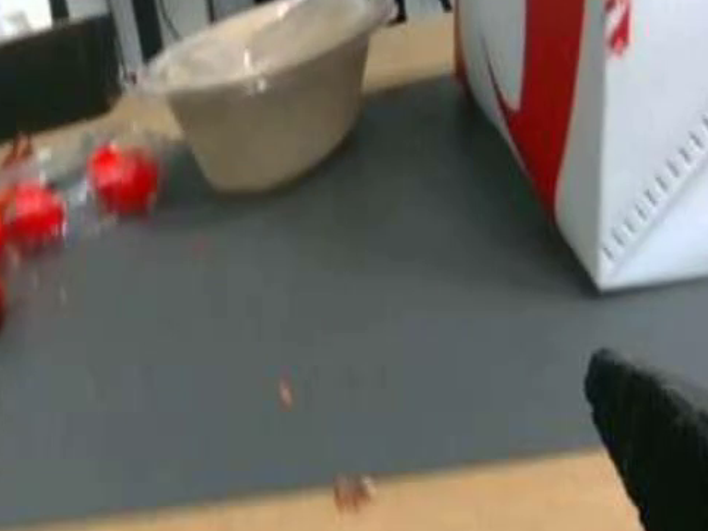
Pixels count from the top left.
Q1. Range to the spot at <333, 104>? (Unit: m) Number only.
A1. 0.439

Q2. Which one is closer up, the spot at <541, 129> or the spot at <106, 232>?
A2. spot at <541, 129>

Q3. dist the spot at <106, 232> to the spot at <541, 129>? (Unit: m) Number only.
A3. 0.263

Q4. More than 0.2 metres between the camera and the spot at <131, 235>?
A4. yes

